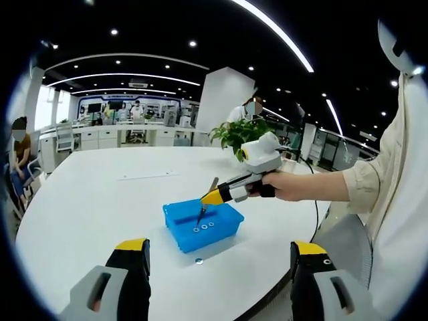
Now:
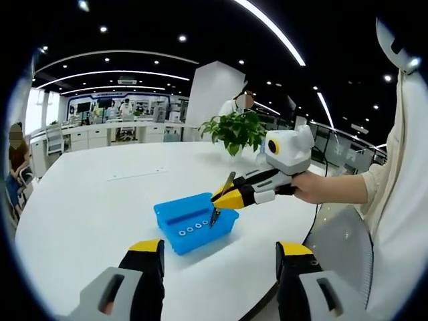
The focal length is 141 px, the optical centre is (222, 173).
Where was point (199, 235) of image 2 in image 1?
[205, 235]
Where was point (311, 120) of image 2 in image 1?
[321, 128]
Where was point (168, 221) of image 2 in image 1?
[176, 221]
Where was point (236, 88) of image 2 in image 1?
[246, 94]
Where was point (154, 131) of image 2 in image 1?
[164, 135]
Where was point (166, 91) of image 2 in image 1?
[177, 96]
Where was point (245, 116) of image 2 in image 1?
[254, 122]
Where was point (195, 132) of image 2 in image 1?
[205, 137]
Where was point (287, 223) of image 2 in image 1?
[291, 228]
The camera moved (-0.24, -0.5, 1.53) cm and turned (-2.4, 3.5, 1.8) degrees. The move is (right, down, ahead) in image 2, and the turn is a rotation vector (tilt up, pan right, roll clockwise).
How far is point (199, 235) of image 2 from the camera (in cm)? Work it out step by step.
Same point in image 1: (205, 235)
Lens distortion: too large to triangulate
Estimated depth ~ 24.8 cm
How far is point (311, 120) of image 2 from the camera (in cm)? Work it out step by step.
Same point in image 1: (321, 128)
Lens distortion: too large to triangulate
Estimated depth ~ 463.3 cm
